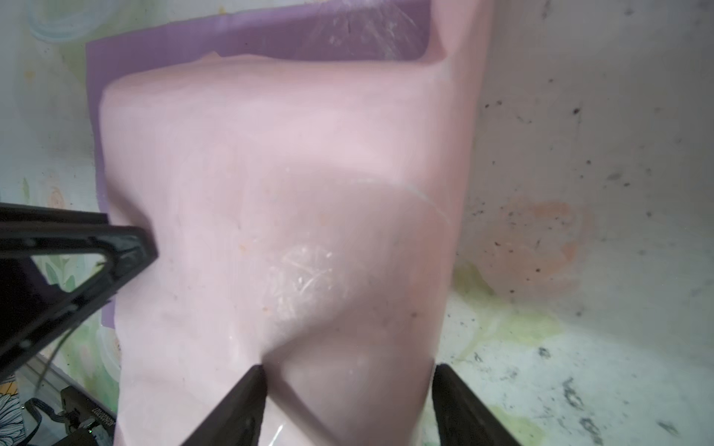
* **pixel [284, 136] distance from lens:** 68 mm.
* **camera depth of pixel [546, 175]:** 111 mm.
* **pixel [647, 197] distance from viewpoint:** 100 mm.
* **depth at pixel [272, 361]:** 82 mm.
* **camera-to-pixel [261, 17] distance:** 154 mm.
